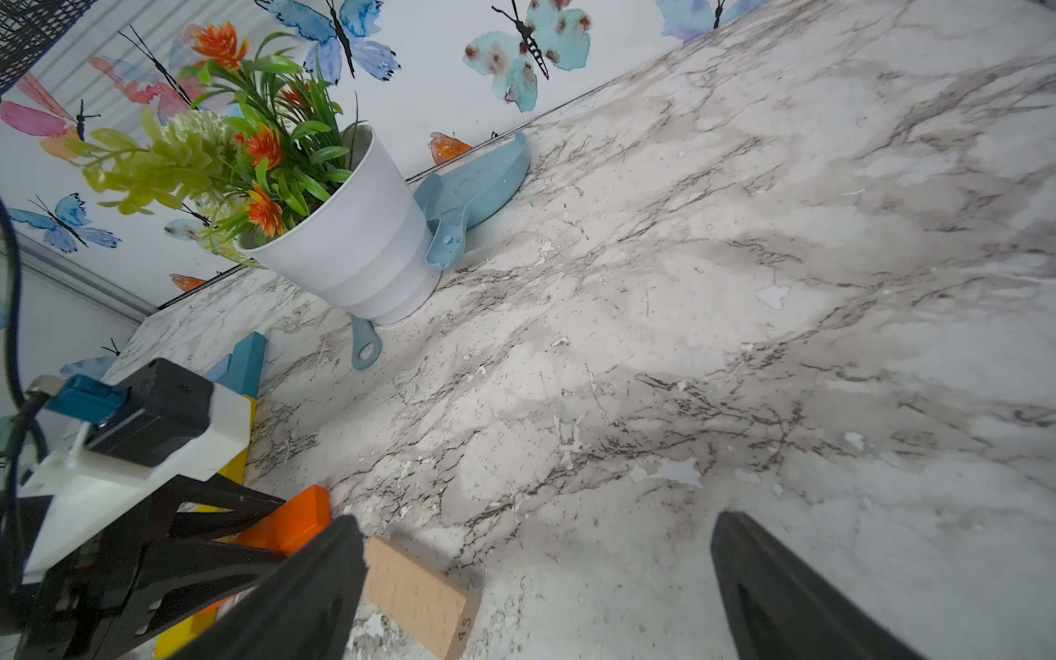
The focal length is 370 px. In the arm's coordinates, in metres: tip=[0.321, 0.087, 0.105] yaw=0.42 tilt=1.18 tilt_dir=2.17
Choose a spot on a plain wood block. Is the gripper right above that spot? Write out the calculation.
Plain wood block: at (416, 597)
Spot straight below the gripper: (619, 585)
Gap right in the image ~ -0.102 m
Gap up in the image ~ -0.003 m
Image right, in the arm's axes = (cos(yaw), sin(yaw)) = (cos(0.42), sin(0.42)) = (0.913, 0.408)
Image up, in the arm's axes = (-sin(yaw), cos(yaw)) = (-0.408, 0.913)
Move = gap right * image right + gap up * image up = -0.102 * (0.913, 0.408) + (-0.003) * (-0.408, 0.913) = (-0.092, -0.044) m
Target = tip + move = (0.321, 0.087) + (-0.092, -0.044) = (0.229, 0.043) m
Length of the move = sqrt((-0.092)**2 + (-0.044)**2) = 0.102 m
Lined up (within 0.02 m)? 0.102 >= 0.02, so no
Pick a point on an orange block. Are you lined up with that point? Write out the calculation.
Orange block: at (284, 532)
Spot straight below the gripper: (619, 585)
Gap right in the image ~ -0.202 m
Gap up in the image ~ 0.030 m
Image right, in the arm's axes = (cos(yaw), sin(yaw)) = (cos(0.42), sin(0.42)) = (0.913, 0.408)
Image up, in the arm's axes = (-sin(yaw), cos(yaw)) = (-0.408, 0.913)
Move = gap right * image right + gap up * image up = -0.202 * (0.913, 0.408) + 0.030 * (-0.408, 0.913) = (-0.197, -0.055) m
Target = tip + move = (0.321, 0.087) + (-0.197, -0.055) = (0.124, 0.032) m
Length of the move = sqrt((-0.197)**2 + (-0.055)**2) = 0.205 m
Lined up (within 0.02 m)? 0.205 >= 0.02, so no
